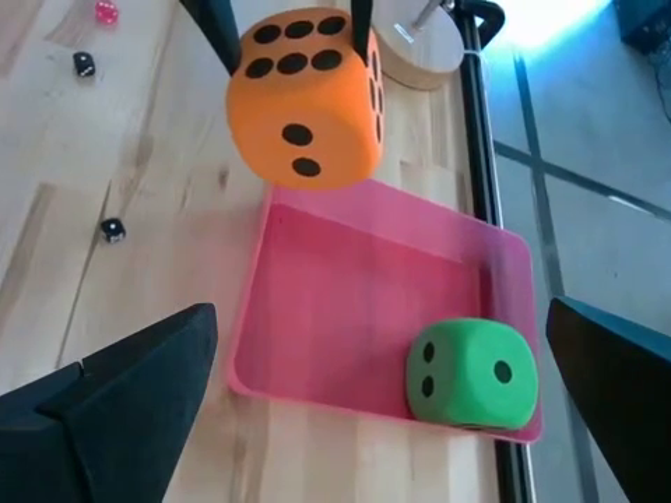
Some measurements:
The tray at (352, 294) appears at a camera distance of 41 cm.
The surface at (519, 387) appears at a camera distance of 35 cm.
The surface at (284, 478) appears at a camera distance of 33 cm.
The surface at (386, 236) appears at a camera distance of 45 cm.
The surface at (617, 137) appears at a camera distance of 243 cm.
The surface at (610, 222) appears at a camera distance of 211 cm.
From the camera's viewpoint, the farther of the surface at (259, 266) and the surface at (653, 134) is the surface at (653, 134).
